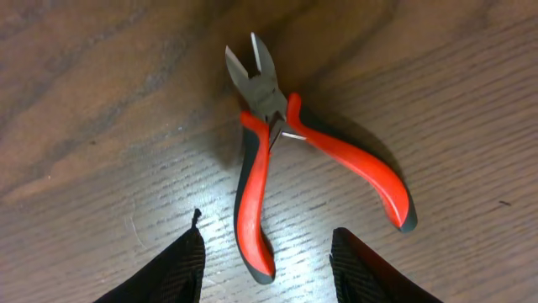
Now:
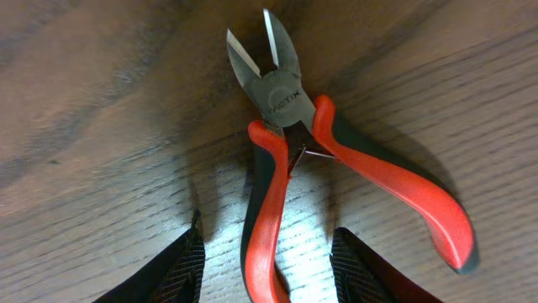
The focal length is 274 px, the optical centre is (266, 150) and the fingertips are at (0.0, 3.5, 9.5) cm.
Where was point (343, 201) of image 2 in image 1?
[313, 176]
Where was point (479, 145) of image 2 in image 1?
[413, 132]
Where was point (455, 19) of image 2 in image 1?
[387, 41]
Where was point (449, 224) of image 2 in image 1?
[395, 196]
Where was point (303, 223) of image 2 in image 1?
[283, 194]
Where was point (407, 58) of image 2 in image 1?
[355, 68]
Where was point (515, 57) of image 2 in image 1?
[431, 68]
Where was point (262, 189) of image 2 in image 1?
[249, 164]
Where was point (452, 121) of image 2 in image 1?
[392, 114]
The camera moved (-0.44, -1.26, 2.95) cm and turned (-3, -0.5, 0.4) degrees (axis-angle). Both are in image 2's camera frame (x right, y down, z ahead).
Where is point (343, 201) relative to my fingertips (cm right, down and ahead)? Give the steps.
Same point in image 1: (313, 176)
Lens distortion: small
With the camera's turn undone = (313, 176) rotated by (3, 0.5, -0.4) degrees = (315, 161)
Shift in y = 161 - 201 = -40 px
Pixels from centre = 161 - 150 = 11 px
Depth = (focal length * move down - pixels from centre * move ahead) / shift = (274 * (-1.26) - 11 * 2.95) / (-40) = (-345.24 - 32.45) / (-40) = -377.69 / (-40) = 9.4 cm
Right of the camera = (x - centre x) * depth / focal length = (343 - 266) * 9.4 / 274 = 2.6 cm
Down from the camera = (y - centre y) * depth / focal length = (201 - 150) * 9.4 / 274 = 1.7 cm
Offset = (right, down, depth) - fingertips = (2.6, 1.7, 9.4) - (0.0, 3.5, 9.5) = (2.6, -1.8, -0.1) cm
Is that point where the fingertips would close? maybe
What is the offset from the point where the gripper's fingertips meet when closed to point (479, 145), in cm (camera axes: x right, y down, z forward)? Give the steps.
Same point in image 1: (413, 132)
Lens distortion: small
With the camera's turn undone = (413, 132) rotated by (3, 0.5, -0.4) degrees = (417, 116)
Shift in x = 417 - 479 = -62 px
Pixels from centre = 417 - 266 = 151 px
Depth = (focal length * move right - pixels from centre * move ahead) / shift = (274 * (-0.44) - 151 * 2.95) / (-62) = (-120.56 - 445.45) / (-62) = -566.01 / (-62) = 9.1 cm
Right of the camera = (x - centre x) * depth / focal length = (479 - 266) * 9.1 / 274 = 7.1 cm
Down from the camera = (y - centre y) * depth / focal length = (145 - 150) * 9.1 / 274 = -0.2 cm
Offset = (right, down, depth) - fingertips = (7.1, -0.2, 9.1) - (0.0, 3.5, 9.5) = (7.1, -3.7, -0.4) cm
Is that point where the fingertips would close? no
